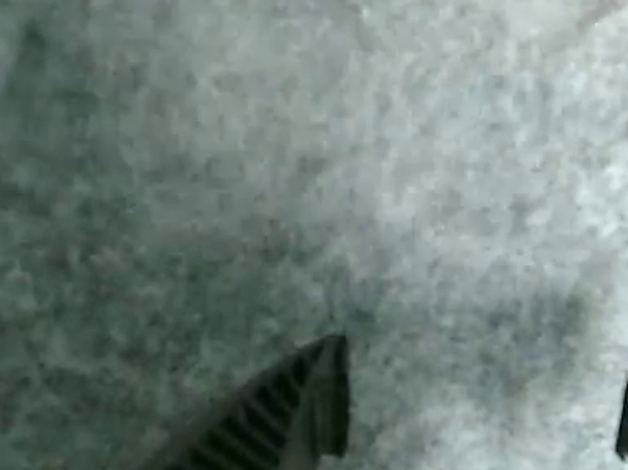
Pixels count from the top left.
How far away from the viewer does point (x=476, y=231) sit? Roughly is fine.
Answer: 13 cm.
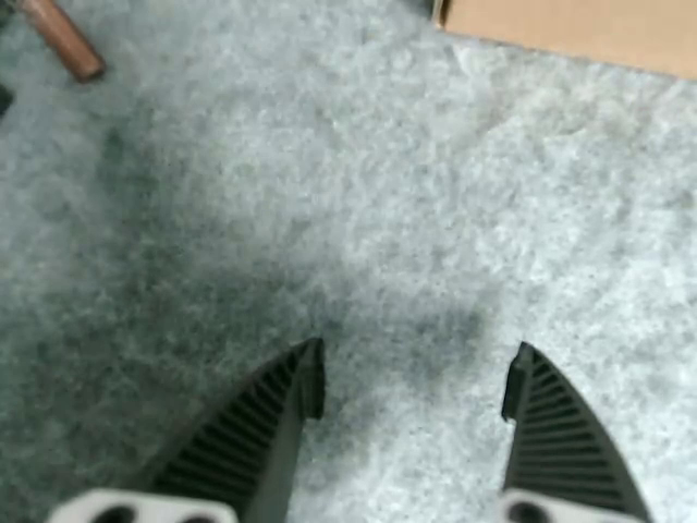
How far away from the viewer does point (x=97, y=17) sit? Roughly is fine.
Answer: 14 cm.
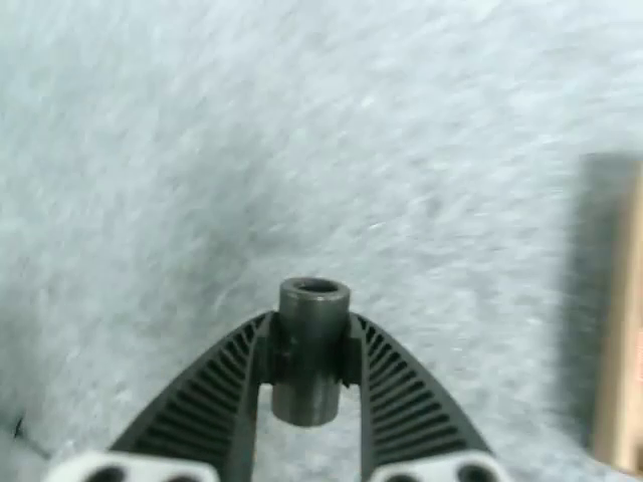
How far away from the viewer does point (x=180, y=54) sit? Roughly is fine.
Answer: 38 cm.
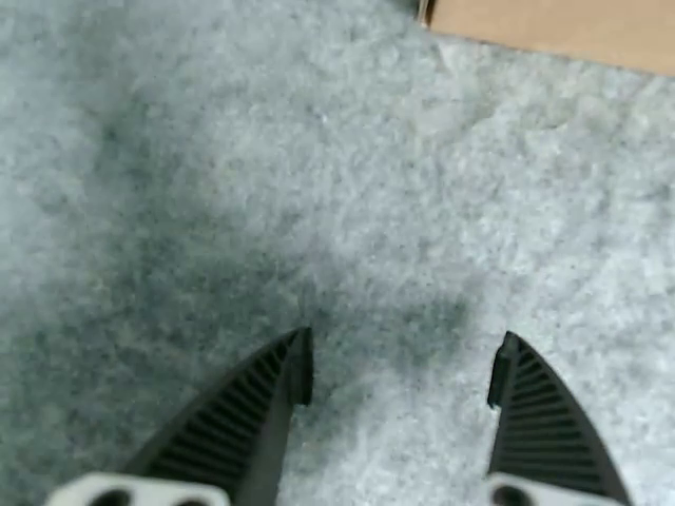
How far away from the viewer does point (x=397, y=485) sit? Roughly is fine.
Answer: 12 cm.
